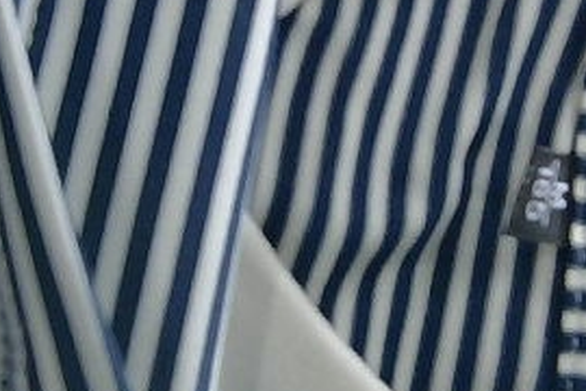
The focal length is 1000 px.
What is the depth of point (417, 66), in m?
0.153
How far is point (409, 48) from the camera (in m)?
0.152
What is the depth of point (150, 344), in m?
0.129
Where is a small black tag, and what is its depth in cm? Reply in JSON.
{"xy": [545, 187], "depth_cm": 15.4}
